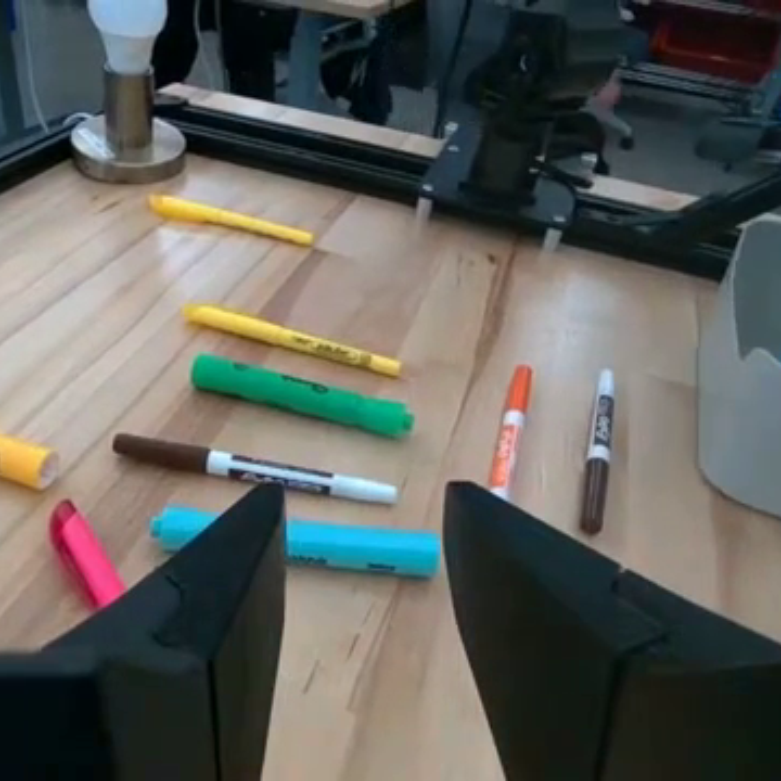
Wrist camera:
Which of the yellow marker at [226, 322] or the light blue marker at [395, 552] could the wrist camera touch with a shorter straight move?
The light blue marker.
If someone wrongly assumed the yellow marker at [226, 322] and the light blue marker at [395, 552] were equally far from the camera, would they overestimate or underestimate how big the yellow marker at [226, 322] is compared with the light blue marker at [395, 552]?
Underestimate.
If the pink marker at [81, 554] were slid left in the camera's view with the gripper held still, would the two get closer?
No.
A graduated filter darkens the photo progressively toward its top edge. Which of the yellow marker at [226, 322] or the pink marker at [81, 554] gets darkened more?
The yellow marker.
Going to the yellow marker at [226, 322] after the light blue marker at [395, 552], would the gripper head left or right?
Left.
If this photo were flipped horizontally, left to right, would the green marker at [293, 393] be on the right or left side of the pink marker at [81, 554]?
Left.
